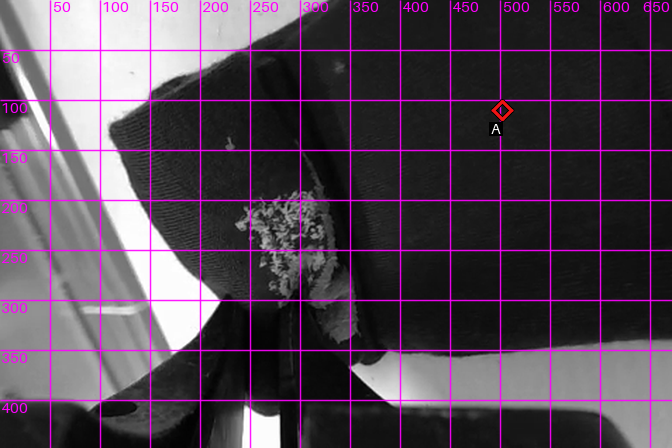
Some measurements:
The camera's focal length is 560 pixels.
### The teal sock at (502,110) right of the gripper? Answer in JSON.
{"result": true}

